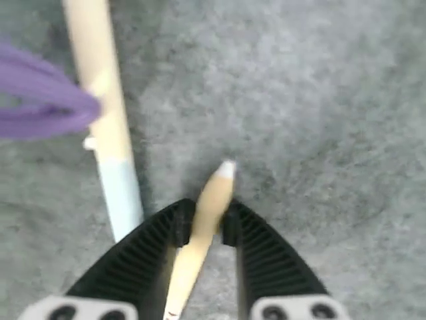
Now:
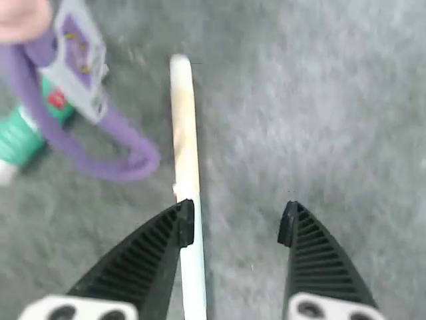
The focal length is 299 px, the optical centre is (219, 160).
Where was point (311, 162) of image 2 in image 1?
[322, 97]
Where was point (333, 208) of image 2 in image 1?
[345, 162]
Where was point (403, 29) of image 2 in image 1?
out of view
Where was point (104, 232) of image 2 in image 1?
[33, 200]
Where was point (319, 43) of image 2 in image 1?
out of view
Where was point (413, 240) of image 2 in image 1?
out of view
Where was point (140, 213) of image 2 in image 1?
[76, 176]
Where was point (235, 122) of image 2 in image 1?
[203, 34]
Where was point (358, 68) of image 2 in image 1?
out of view
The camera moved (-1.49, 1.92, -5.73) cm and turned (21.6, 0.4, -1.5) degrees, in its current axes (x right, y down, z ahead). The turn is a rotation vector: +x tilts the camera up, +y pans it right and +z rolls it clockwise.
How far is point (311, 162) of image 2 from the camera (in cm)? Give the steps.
Match in image 1: (322, 97)
Lens distortion: small
Without the rotation = (322, 97) rotated by (-21.6, -0.4, 1.5) degrees = (319, 214)
Disparity in y = 214 - 162 = 52 px
Pixels from centre = 214 - 160 = 54 px
Depth = (focal length · move down - pixels from centre · move ahead) / disparity = (299 · 1.92 - 54 · (-5.73)) / 52 = (574.08 - (-309.42)) / 52 = 883.5 / 52 = 17.0 cm
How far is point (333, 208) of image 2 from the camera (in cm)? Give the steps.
Match in image 1: (345, 162)
Lens distortion: small
Without the rotation = (345, 162) rotated by (-21.6, -0.4, 1.5) degrees = (351, 284)
Disparity in y = 284 - 208 = 76 px
Pixels from centre = 284 - 160 = 124 px
Depth = (focal length · move down - pixels from centre · move ahead) / disparity = (299 · 1.92 - 124 · (-5.73)) / 76 = (574.08 - (-710.52)) / 76 = 1284.6 / 76 = 16.9 cm
